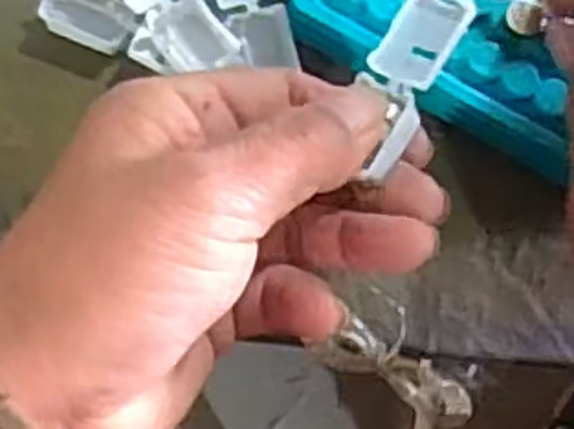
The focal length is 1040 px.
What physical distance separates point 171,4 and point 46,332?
0.132 metres

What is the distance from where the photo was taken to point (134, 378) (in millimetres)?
229

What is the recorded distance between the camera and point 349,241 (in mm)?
264

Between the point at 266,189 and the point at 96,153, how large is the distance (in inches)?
1.56

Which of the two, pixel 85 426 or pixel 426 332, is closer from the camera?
pixel 85 426

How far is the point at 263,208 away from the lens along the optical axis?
0.238 metres

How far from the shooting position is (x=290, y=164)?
0.804 ft

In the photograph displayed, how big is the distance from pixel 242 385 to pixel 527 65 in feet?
2.389

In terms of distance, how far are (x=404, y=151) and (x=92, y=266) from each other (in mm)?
95

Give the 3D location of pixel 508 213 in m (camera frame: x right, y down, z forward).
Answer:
(0.070, 0.000, 0.326)

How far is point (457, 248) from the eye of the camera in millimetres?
321

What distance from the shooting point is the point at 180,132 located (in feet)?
0.837

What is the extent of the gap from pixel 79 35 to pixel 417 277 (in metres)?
0.125

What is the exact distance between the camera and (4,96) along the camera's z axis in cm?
32.0

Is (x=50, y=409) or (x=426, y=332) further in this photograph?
(x=426, y=332)

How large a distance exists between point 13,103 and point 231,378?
0.707 metres

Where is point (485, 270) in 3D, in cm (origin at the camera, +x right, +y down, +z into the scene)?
(6.1, 1.7, 32.1)

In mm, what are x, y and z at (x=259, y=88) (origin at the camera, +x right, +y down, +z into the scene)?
(-7, -32, 275)

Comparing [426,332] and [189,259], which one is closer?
[189,259]

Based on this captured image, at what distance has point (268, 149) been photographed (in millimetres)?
243

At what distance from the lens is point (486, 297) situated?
320 millimetres
